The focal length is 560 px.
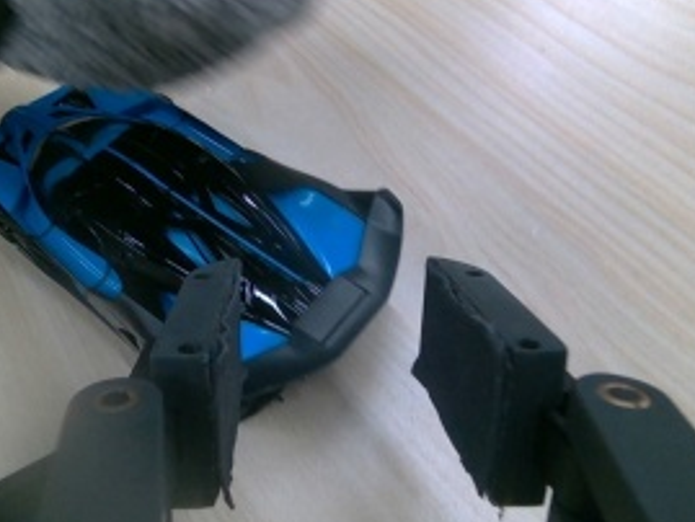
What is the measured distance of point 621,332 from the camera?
0.530ft

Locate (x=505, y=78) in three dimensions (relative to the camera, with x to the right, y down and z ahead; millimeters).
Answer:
(57, -67, 217)

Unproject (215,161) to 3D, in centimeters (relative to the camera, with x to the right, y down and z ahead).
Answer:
(-3.6, -2.7, 15.2)

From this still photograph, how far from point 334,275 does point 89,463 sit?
8.5 centimetres

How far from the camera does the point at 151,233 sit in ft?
0.45

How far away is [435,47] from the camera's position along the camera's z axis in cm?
22.7

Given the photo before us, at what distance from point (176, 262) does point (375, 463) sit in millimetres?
70

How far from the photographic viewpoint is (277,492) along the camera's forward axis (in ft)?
0.45

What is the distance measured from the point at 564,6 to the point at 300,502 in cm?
21.7

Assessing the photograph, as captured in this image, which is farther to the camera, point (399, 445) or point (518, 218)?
point (518, 218)

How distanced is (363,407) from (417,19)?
0.17m

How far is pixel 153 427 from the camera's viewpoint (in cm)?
5.9

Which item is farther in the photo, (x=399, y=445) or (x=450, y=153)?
(x=450, y=153)

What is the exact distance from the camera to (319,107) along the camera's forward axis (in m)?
0.21

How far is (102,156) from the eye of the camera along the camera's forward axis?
0.15m

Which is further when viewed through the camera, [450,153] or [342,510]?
[450,153]

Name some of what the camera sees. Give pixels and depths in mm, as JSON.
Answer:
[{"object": "pale wood-grain tabletop", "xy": [642, 127], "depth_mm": 203}, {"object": "toy car", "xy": [176, 220], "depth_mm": 139}]

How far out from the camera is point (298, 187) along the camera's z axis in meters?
0.15
